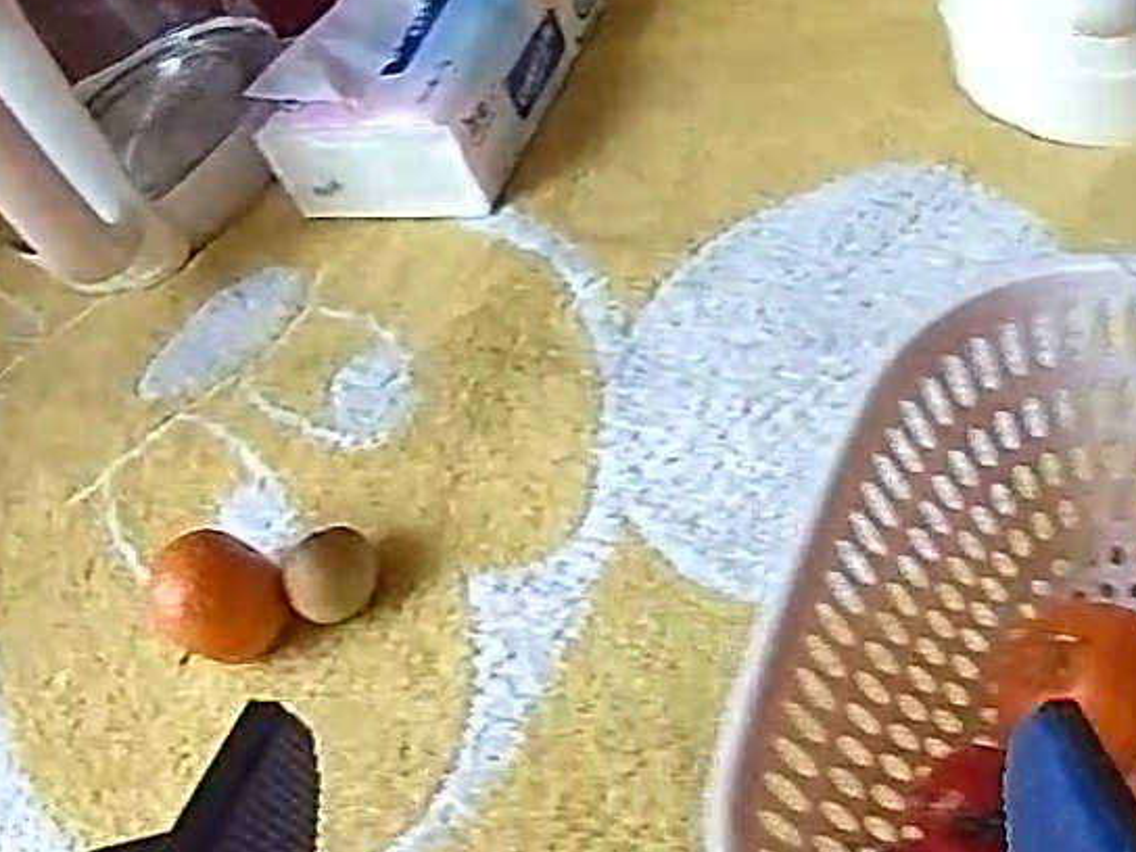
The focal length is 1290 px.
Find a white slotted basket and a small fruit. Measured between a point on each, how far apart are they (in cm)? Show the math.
White slotted basket: at (1018, 458), depth ≈ 27.7 cm
Small fruit: at (218, 600), depth ≈ 33.4 cm
Difference in the image plane ≈ 20.3 cm
Depth difference = 33.4 − 27.7 = 5.7 cm
Distance = √(difference in the image plane² + depth difference²) = √(20.3² + 5.7²) = 21.1 cm
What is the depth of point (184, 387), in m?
0.443
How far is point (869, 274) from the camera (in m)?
0.372
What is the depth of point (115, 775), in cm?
34.0
